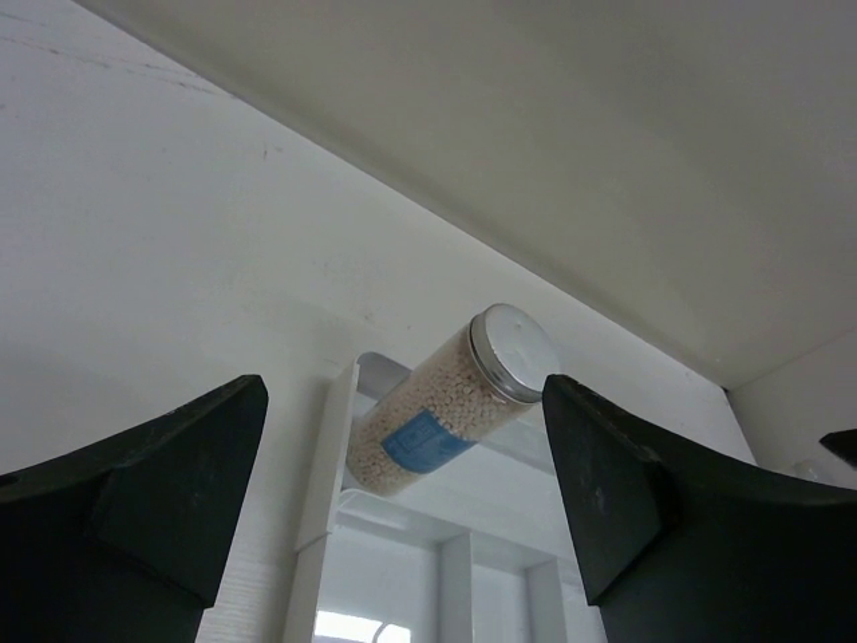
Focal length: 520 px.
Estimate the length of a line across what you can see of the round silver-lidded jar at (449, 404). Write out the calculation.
Real span ≈ 5.4 cm
Opposite edges: (418, 367), (478, 439)
Span in the image = √((478 - 418)² + (439 - 367)²) = 94 px
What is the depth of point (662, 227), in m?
0.67
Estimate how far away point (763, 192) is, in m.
0.62
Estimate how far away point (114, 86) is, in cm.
43.1
